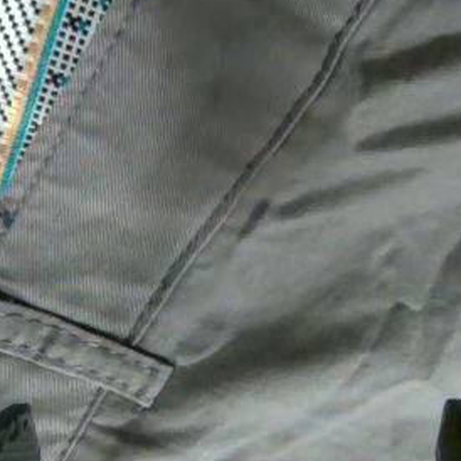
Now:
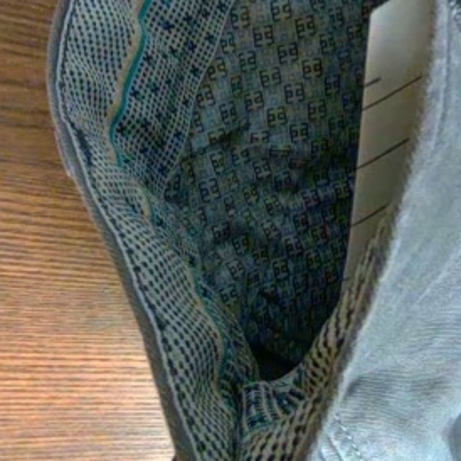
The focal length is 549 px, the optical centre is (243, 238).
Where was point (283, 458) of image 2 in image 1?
on the gripper
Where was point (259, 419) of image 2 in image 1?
on the gripper
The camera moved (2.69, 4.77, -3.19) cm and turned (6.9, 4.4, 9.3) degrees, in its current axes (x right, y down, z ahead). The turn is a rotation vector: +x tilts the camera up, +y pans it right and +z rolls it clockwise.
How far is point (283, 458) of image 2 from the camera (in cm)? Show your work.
In image 1: it moves with the camera, so can't triangulate
Depth: about 7.1 cm
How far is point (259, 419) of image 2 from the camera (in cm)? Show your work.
In image 1: it moves with the camera, so can't triangulate
Depth: about 8.6 cm
